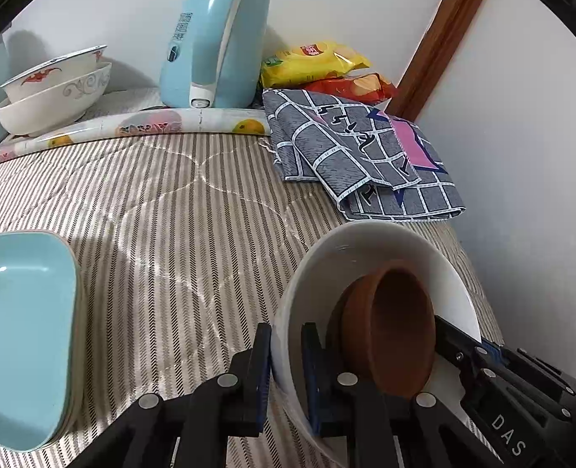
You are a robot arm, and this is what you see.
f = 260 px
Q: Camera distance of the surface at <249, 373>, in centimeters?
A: Approx. 7.5 cm.
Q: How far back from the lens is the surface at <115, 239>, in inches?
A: Approx. 6.8 in.
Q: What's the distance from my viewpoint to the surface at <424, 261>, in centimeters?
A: Approx. 13.9 cm.
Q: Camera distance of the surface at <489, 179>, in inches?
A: Approx. 14.3 in.
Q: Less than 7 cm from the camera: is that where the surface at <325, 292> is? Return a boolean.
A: False
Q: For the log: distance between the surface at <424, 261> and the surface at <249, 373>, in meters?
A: Approx. 0.118 m.
